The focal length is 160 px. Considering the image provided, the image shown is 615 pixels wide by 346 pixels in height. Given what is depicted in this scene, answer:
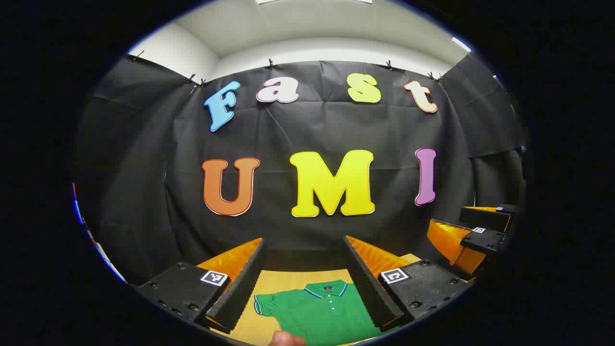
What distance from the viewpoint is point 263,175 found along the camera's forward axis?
62.0cm

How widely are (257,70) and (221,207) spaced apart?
915 millimetres

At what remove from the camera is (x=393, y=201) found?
0.58 metres

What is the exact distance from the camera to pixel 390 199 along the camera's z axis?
58.5 centimetres

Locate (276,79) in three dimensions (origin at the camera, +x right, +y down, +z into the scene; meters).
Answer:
(-0.159, -0.605, 0.687)

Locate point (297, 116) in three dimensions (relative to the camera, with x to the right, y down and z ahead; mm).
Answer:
(-36, -302, 644)

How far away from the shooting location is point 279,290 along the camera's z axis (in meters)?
0.44

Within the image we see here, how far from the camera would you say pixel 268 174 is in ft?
2.03

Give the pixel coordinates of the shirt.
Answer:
(322,312)

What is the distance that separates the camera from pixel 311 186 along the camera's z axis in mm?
599

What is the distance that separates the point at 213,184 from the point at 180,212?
0.928 ft

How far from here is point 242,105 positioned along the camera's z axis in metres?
0.68

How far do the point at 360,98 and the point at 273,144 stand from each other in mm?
495

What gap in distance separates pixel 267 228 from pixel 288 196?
177mm

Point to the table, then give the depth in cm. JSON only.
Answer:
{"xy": [288, 281], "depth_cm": 50.5}

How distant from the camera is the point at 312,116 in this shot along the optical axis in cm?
63.8
